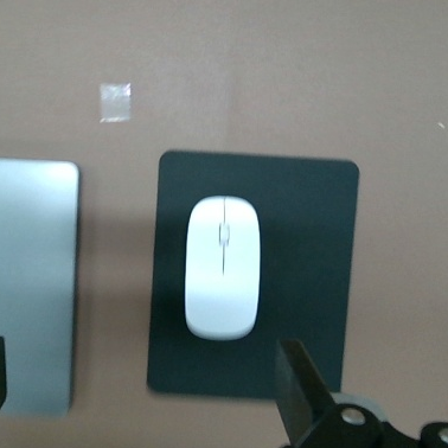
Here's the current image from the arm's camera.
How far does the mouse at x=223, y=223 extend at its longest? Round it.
12 centimeters, roughly.

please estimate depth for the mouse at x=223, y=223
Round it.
About 37 centimeters.

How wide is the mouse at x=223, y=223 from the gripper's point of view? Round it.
Just about 6 centimeters.

